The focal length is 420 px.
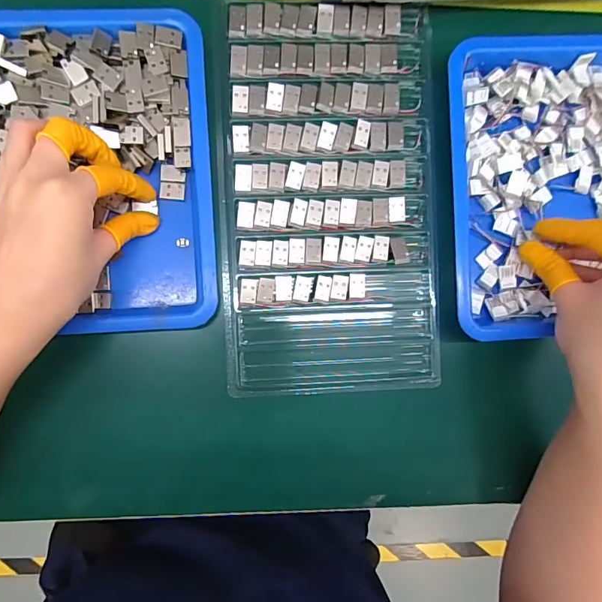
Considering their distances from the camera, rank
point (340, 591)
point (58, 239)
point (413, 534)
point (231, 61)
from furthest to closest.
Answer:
point (413, 534) > point (231, 61) > point (340, 591) > point (58, 239)

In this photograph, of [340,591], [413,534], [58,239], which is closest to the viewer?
[58,239]

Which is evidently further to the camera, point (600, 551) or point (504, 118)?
point (504, 118)

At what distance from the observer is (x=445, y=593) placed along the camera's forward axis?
107.2cm

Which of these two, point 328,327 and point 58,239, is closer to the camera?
point 58,239

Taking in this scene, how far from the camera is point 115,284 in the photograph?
0.994ft

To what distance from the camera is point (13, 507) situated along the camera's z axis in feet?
0.92

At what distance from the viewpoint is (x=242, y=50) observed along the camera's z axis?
12.66 inches

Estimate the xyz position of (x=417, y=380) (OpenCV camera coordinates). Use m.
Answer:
(0.090, 0.063, 0.335)

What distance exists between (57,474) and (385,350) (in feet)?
0.88

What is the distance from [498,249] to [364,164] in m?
0.12

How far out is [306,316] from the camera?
0.33 meters

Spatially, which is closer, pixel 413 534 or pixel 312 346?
pixel 312 346

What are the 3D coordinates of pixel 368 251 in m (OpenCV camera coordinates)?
(0.050, -0.036, 0.330)

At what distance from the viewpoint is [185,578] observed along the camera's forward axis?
0.27 meters

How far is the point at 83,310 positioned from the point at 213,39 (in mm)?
222

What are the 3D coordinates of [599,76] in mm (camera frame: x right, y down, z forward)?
(224, -168, 355)

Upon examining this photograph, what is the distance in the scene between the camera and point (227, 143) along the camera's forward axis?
319 millimetres

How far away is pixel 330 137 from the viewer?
329 millimetres

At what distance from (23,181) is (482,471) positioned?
15.44 inches

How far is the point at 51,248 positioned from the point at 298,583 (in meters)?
0.26

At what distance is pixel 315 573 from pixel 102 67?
38.1 centimetres

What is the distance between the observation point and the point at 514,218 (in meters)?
0.35
